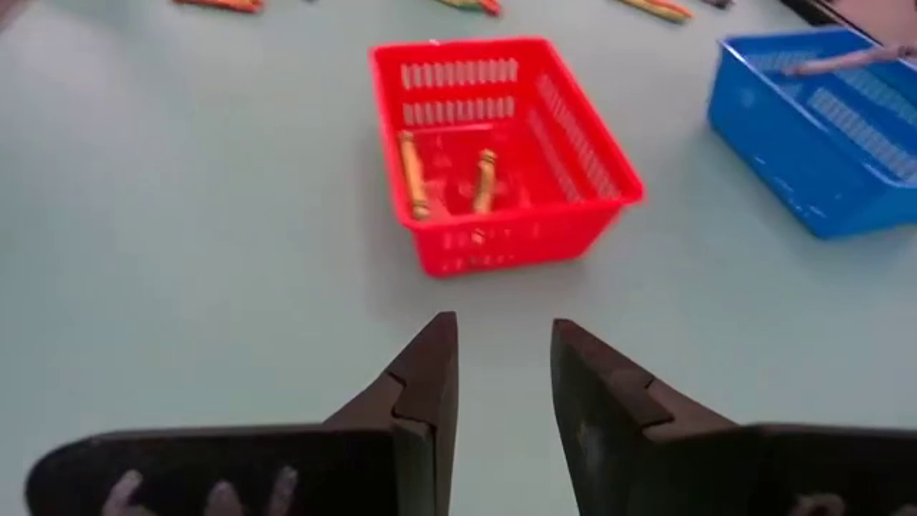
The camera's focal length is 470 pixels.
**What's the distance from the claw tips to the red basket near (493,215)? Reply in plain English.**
Straight-line range from the fingertips to the red basket near (493,215): 9.7 cm.

